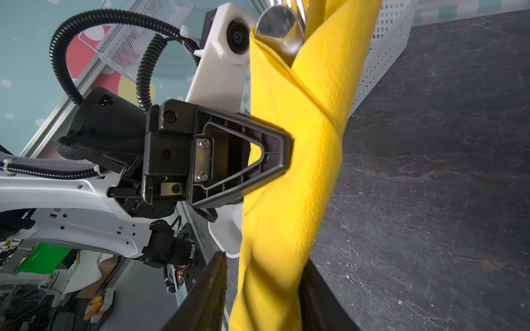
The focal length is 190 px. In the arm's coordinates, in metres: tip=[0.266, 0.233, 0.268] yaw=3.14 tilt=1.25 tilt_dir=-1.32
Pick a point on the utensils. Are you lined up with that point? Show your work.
Utensils: at (282, 25)
Where the gripper would land if lowered vertically: (258, 264)
Gap right in the picture ≈ 0.055 m
Gap up in the picture ≈ 0.076 m
Picture right, in the arm's axes = (cos(yaw), sin(yaw)) = (cos(3.14), sin(3.14)) = (-1.000, 0.002)
Picture up, in the arm's axes = (-sin(yaw), cos(yaw)) = (-0.002, -1.000)
Move = gap right × picture right + gap up × picture up = 0.055 × (-1.000, 0.002) + 0.076 × (-0.002, -1.000) = (-0.055, -0.076) m
Goal = tip + move = (0.266, 0.233) + (-0.055, -0.076) = (0.211, 0.157) m
Distance to move = √((-0.055)² + (-0.076)²) = 0.094 m
Lined up (within 0.02 m)? 0.094 ≥ 0.02, so no
